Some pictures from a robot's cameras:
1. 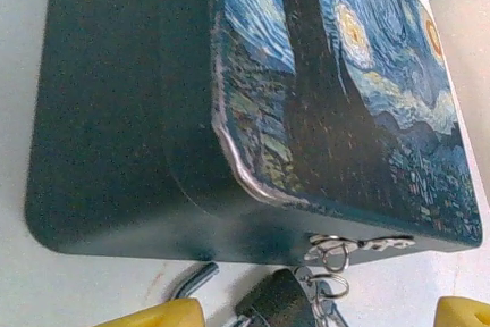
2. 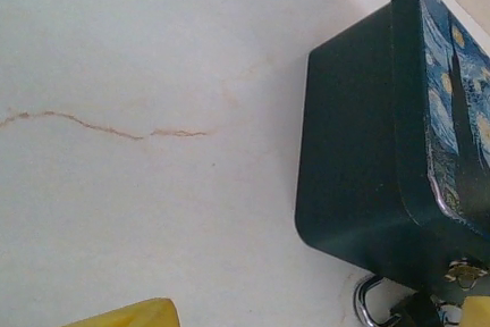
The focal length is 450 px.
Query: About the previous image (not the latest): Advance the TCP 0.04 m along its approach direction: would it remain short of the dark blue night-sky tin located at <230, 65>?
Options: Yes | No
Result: No
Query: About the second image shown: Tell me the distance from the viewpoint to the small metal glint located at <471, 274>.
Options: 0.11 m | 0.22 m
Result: 0.22 m
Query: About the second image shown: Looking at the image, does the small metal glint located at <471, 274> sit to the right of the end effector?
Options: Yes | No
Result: Yes
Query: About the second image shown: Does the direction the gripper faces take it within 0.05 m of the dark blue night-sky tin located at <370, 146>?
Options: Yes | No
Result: Yes
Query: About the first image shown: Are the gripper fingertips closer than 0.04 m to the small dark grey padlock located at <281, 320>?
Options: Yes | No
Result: No
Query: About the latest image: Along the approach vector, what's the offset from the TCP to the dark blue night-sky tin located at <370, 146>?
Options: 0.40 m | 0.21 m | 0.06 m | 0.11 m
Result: 0.11 m
